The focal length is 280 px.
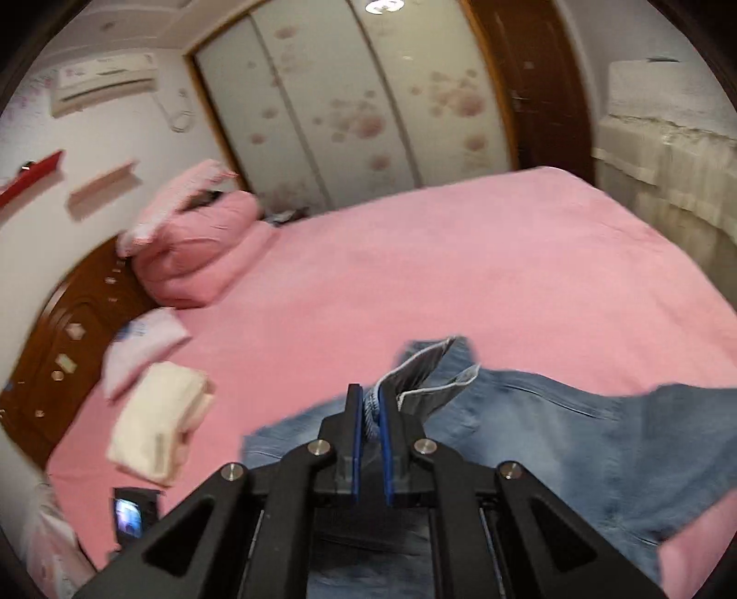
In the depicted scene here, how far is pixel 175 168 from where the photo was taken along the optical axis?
1.297 m

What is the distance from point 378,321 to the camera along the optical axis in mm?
549

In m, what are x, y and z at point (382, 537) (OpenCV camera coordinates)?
(0.014, 0.237, 0.239)

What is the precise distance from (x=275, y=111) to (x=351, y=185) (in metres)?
0.788

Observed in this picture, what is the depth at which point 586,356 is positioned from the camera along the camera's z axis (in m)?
0.321

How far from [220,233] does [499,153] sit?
5.400 ft

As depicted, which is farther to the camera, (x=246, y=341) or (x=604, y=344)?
(x=246, y=341)

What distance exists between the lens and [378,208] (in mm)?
1151

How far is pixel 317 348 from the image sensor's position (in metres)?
0.548

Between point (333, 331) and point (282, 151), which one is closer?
point (333, 331)

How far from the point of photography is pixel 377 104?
4.562ft

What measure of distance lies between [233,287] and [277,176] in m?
1.240

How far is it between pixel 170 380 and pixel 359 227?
811 millimetres

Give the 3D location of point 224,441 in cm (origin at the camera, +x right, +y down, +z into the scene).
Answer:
(-25.7, 21.9, 42.2)

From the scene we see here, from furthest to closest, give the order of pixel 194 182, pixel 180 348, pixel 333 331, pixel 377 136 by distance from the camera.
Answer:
pixel 377 136 > pixel 194 182 > pixel 180 348 > pixel 333 331

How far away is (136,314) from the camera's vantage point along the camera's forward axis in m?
0.965

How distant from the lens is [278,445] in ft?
1.246

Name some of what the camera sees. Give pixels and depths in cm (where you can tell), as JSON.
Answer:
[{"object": "bed", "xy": [415, 277], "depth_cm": 63.2}, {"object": "pinched hem", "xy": [424, 373]}, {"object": "jacket", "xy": [576, 443], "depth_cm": 24.1}, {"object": "wooden headboard", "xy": [60, 332]}, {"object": "wardrobe", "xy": [346, 102], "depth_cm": 140.3}]
